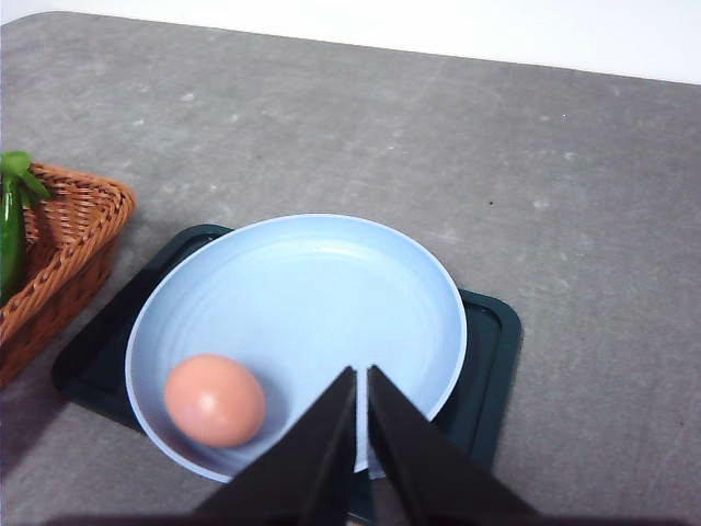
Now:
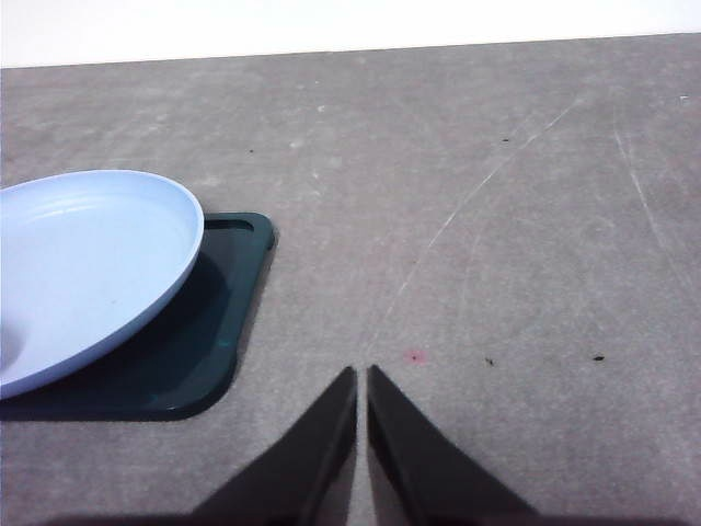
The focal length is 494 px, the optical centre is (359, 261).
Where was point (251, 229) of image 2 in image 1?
[498, 323]
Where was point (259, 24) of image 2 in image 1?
[508, 29]
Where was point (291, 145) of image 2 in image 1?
[535, 204]
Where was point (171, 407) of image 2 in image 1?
out of view
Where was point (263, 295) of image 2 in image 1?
[509, 414]
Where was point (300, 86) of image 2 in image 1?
[544, 117]
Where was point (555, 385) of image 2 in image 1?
out of view
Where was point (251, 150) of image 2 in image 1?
[491, 202]
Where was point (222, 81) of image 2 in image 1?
[458, 93]
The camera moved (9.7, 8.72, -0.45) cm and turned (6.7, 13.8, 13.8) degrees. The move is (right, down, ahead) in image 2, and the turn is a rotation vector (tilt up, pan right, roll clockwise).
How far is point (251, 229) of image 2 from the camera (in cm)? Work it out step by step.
In image 1: (498, 323)
Lens distortion: small
Corrected for the turn = (498, 323) rotated by (-6.7, -13.8, -13.8) degrees = (395, 358)
Shift in x = 395 - 251 = 144 px
Pixels from centre = 395 - 359 = 36 px
Depth = (focal length * move right - pixels from centre * move ahead) / shift = (494 * 9.7 - 36 * (-0.45)) / 144 = (4791.8 - (-16.2)) / 144 = 4808 / 144 = 33.4 cm
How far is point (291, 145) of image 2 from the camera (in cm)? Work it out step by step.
In image 1: (535, 204)
Lens distortion: small
Corrected for the turn = (535, 204) rotated by (-6.7, -13.8, -13.8) degrees = (399, 239)
Shift in x = 399 - 291 = 108 px
Pixels from centre = 399 - 359 = 40 px
Depth = (focal length * move right - pixels from centre * move ahead) / shift = (494 * 9.7 - 40 * (-0.45)) / 108 = (4791.8 - (-18)) / 108 = 4809.8 / 108 = 44.5 cm
